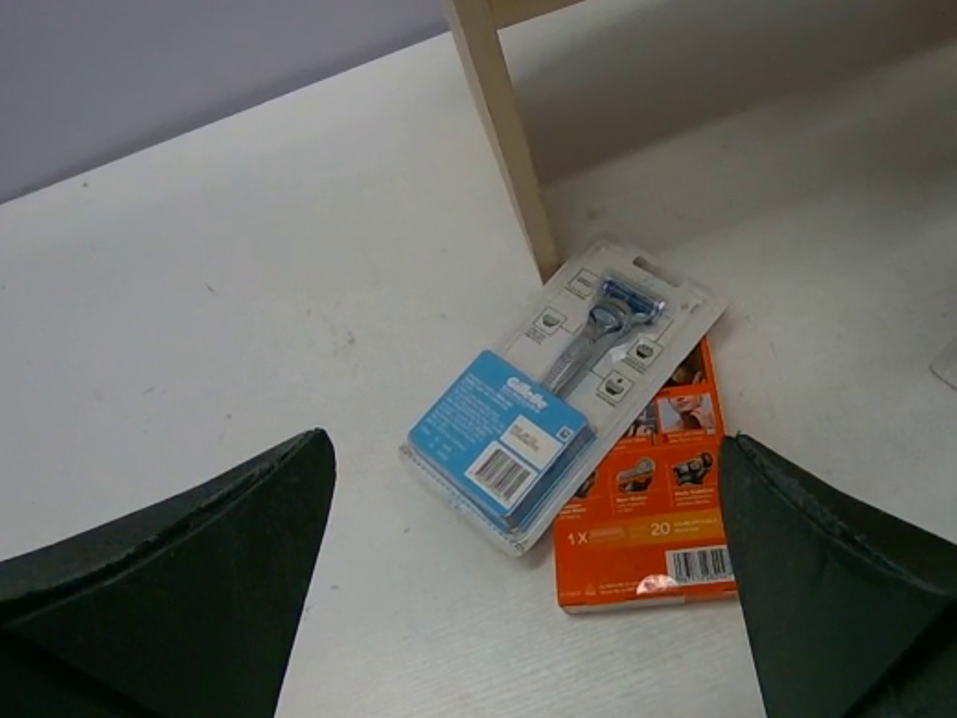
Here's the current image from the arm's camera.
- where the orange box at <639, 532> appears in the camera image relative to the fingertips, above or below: Below.
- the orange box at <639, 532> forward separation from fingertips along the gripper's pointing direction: 89 millimetres.
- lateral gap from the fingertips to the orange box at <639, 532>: 49 millimetres right.
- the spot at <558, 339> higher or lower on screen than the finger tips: Higher.
